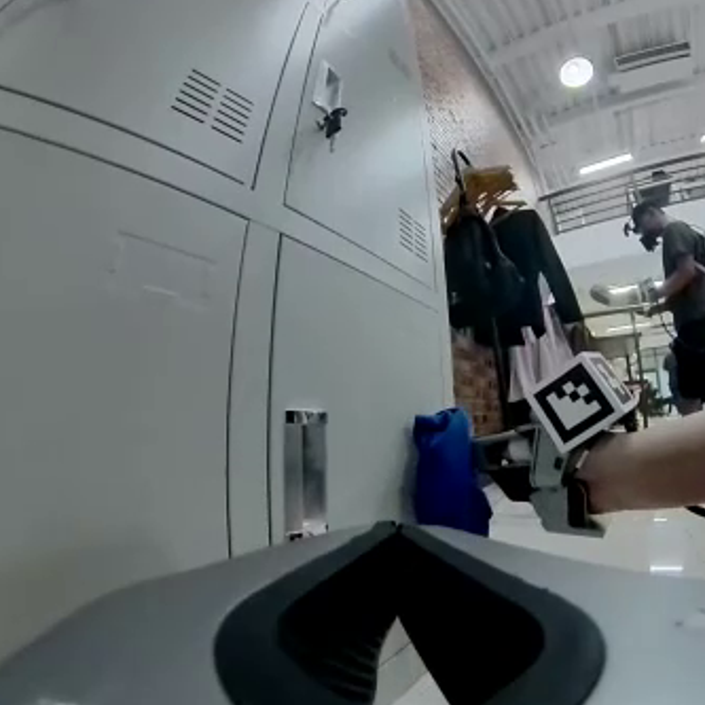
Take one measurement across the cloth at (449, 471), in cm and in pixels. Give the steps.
Actual size ≈ 6.9 cm
Edge pixels: (413, 471), (479, 471)
Size in the image = 479 - 413 = 66 px
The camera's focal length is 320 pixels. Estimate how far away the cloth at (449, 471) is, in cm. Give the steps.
Depth = focal length × actual size / size in the image = 320 × 6.9 / 66 = 33.5 cm
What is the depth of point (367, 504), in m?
0.285
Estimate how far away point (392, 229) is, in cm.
38.9
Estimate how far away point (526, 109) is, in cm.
354.8
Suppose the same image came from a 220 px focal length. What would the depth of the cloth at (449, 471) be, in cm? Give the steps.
Depth = focal length × actual size / size in the image = 220 × 6.9 / 66 = 23.0 cm
